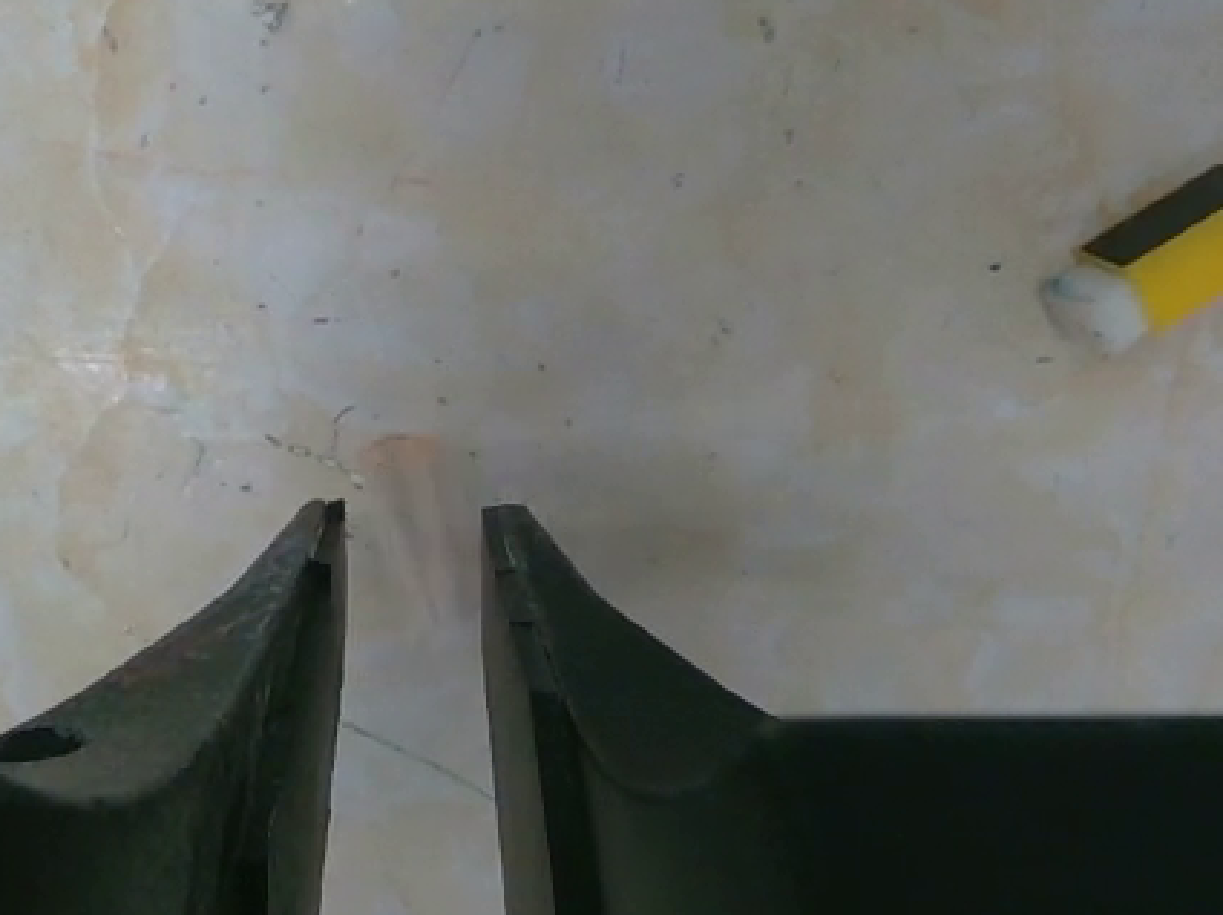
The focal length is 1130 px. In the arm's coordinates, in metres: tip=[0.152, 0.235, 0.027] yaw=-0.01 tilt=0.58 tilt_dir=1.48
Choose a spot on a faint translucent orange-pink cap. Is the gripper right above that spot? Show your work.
Faint translucent orange-pink cap: pixel (412, 493)
Where the gripper would land: (412, 459)
Gap right in the picture: about 0.000 m
Gap up in the picture: about -0.006 m
Picture right, in the arm's axes = (cos(yaw), sin(yaw)) = (cos(-0.01), sin(-0.01)) = (1.000, -0.010)
Picture up, in the arm's axes = (-sin(yaw), cos(yaw)) = (0.010, 1.000)
Move = gap right * picture right + gap up * picture up = 0.000 * (1.000, -0.010) + (-0.006) * (0.010, 1.000) = (0.000, -0.006) m
Target = tip + move = (0.152, 0.235) + (0.000, -0.006) = (0.152, 0.229) m
Length of the move = sqrt(0.000^2 + (-0.006)^2) = 0.006 m
Lined up (within 0.02 m)? 0.006 < 0.02, so yes
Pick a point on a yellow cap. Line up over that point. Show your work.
Yellow cap: pixel (1210, 231)
Where the gripper would land: (412, 459)
Gap right in the picture: about 0.105 m
Gap up in the picture: about 0.037 m
Picture right, in the arm's axes = (cos(yaw), sin(yaw)) = (cos(-0.01), sin(-0.01)) = (1.000, -0.010)
Picture up, in the arm's axes = (-sin(yaw), cos(yaw)) = (0.010, 1.000)
Move = gap right * picture right + gap up * picture up = 0.105 * (1.000, -0.010) + 0.037 * (0.010, 1.000) = (0.105, 0.036) m
Target = tip + move = (0.152, 0.235) + (0.105, 0.036) = (0.257, 0.271) m
Length of the move = sqrt(0.105^2 + 0.036^2) = 0.111 m
Lined up before moving (within 0.02 m)? 0.111 >= 0.02, so no
